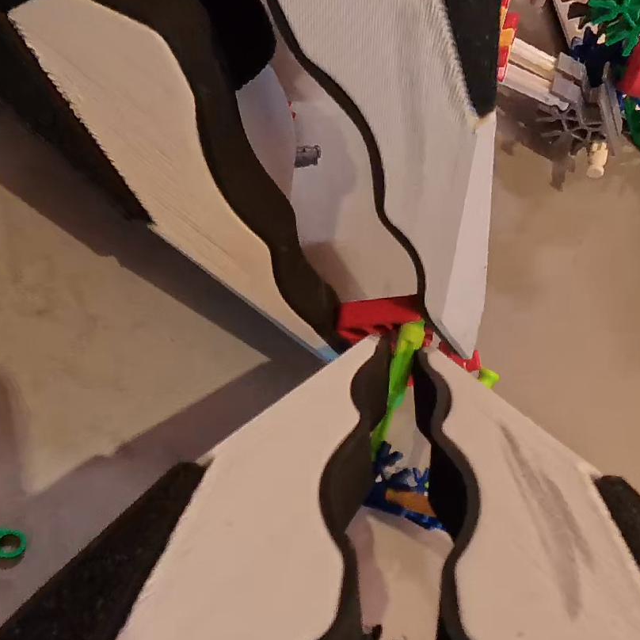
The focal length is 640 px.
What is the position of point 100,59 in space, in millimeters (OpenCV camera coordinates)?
(-35, -42, 123)

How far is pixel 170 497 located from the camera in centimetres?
9.1

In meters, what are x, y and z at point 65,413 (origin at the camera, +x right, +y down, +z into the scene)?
(-0.057, 0.024, 0.157)

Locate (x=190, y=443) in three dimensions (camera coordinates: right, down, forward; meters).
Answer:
(-0.031, 0.033, 0.163)

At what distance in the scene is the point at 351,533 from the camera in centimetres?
16.9

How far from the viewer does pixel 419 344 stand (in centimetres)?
14.3

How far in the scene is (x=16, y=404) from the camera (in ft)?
0.51

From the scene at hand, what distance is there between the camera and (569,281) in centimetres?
22.5

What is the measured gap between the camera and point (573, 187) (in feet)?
0.78

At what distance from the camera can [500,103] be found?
238 millimetres

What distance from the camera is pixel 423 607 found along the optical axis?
0.553ft

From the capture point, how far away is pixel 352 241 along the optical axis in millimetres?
199
